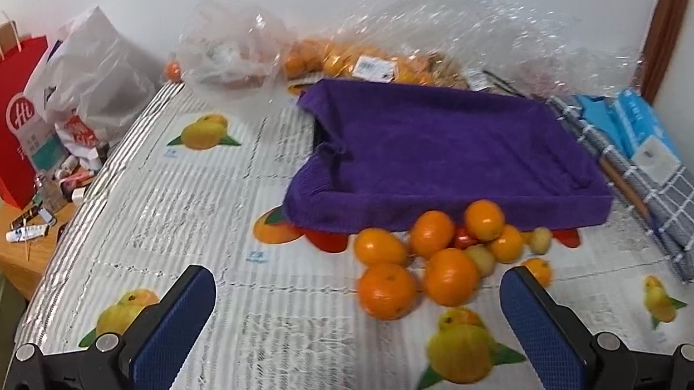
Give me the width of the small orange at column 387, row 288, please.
4.1 centimetres

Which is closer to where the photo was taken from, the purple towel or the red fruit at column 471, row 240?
The red fruit

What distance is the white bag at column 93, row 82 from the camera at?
40.5 centimetres

